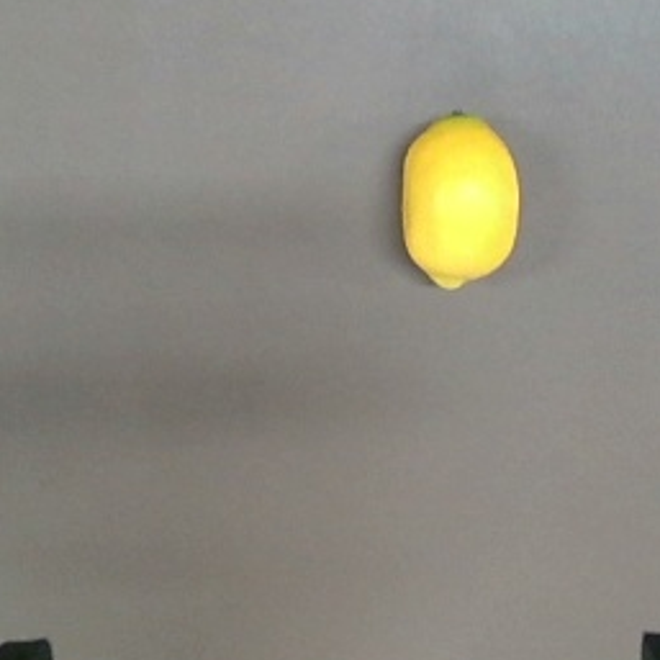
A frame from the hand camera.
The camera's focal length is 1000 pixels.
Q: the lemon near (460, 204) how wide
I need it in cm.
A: 6.2 cm
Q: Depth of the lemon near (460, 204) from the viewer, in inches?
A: 19.7 in
